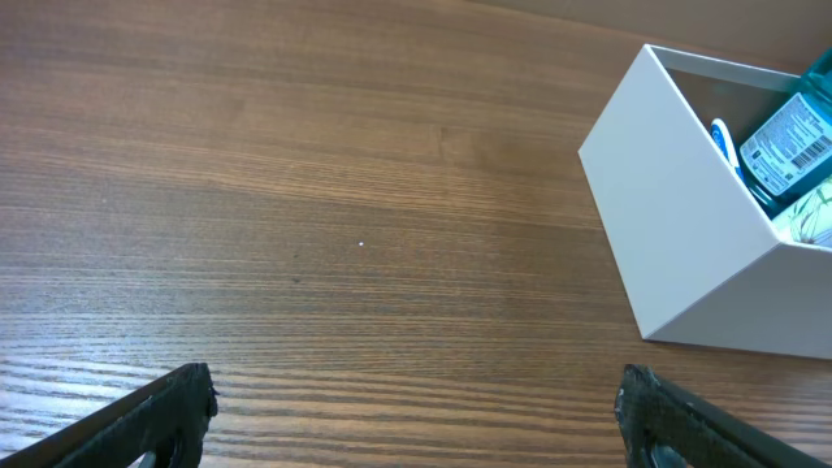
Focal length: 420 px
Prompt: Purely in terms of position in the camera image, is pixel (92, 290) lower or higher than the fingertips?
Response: Higher.

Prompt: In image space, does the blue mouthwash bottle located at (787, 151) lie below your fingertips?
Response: No.

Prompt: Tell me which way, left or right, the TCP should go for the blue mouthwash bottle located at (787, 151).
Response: Right.

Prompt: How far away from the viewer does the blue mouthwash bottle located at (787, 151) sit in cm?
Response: About 31.2 centimeters.

